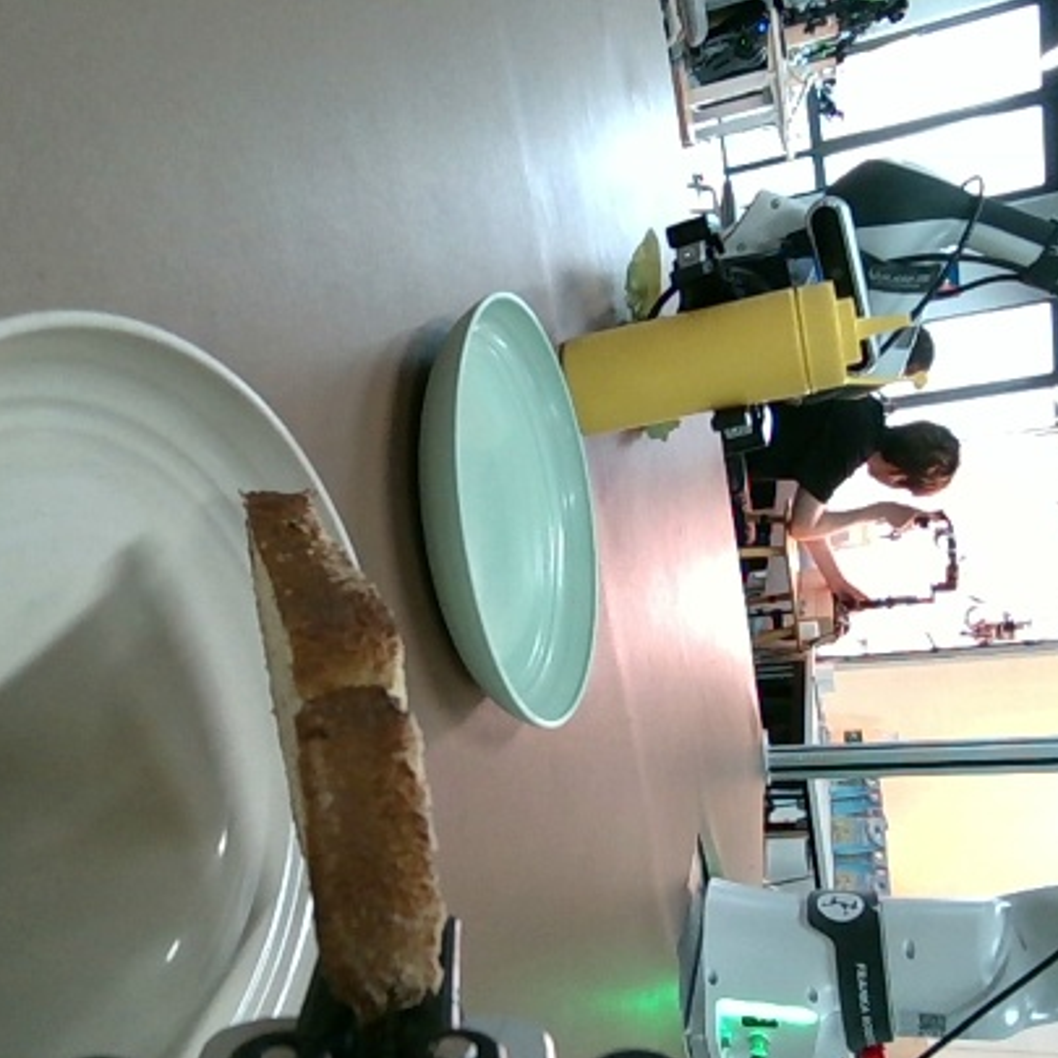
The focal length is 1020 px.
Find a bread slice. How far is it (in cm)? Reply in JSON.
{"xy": [353, 745], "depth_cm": 13.4}
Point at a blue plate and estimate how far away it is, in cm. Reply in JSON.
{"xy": [505, 471], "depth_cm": 50.1}
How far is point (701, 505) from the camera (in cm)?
117.2
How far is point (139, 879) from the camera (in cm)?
22.5
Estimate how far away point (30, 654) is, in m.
0.204
